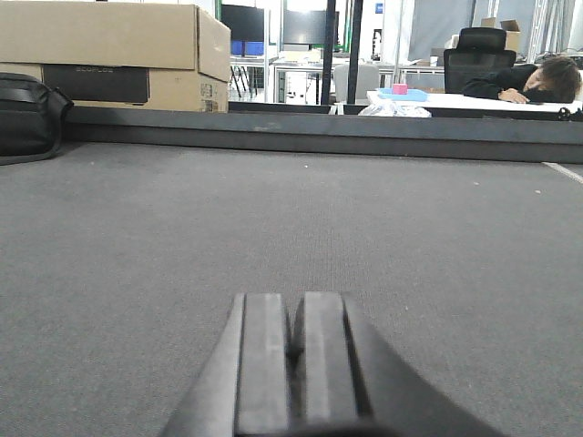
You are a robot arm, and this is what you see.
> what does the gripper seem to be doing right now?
nothing clear, just facing an empty surface
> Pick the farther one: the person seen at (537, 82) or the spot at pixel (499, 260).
The person seen at (537, 82).
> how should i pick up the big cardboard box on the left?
use both hands and support the bottom
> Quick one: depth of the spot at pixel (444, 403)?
74mm.
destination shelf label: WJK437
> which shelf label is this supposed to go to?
it should go to the shelf labelled WJK437.
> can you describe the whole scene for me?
a dark gripper reaches in from the bottom over a wide, bare grey surface. past the far edge there's an office-like room with a big cardboard box and a black bag on the left, and desks and screens further back. on the right, someone with dark hair is leaning down over a white desk next to a black chair.
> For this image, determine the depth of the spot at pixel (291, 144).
958mm.
